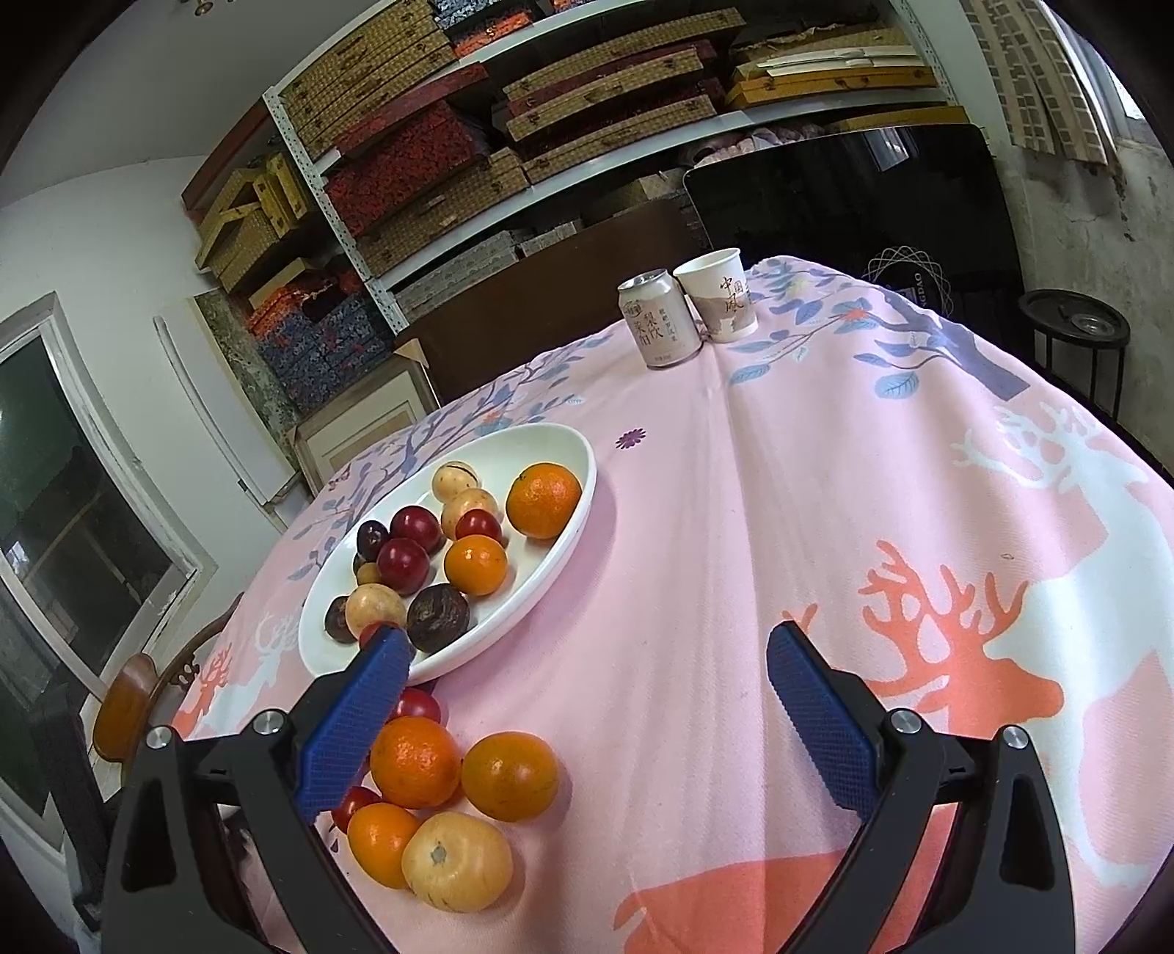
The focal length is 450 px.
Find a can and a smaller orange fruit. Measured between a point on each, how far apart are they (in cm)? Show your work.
Can: pixel (654, 306), depth ≈ 39.8 cm
Smaller orange fruit: pixel (475, 561), depth ≈ 24.8 cm
Offset across the image ≈ 25.2 cm
Depth offset = 39.8 − 24.8 = 15.0 cm
Total distance = √(offset across the image² + depth offset²) = √(25.2² + 15.0²) = 29.3 cm
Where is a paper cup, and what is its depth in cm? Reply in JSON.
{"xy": [711, 279], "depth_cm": 37.9}
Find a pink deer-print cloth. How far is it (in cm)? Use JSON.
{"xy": [862, 472], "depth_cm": 19.8}
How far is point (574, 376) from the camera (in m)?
0.520
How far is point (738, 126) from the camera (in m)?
0.830
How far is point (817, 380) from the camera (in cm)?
27.8
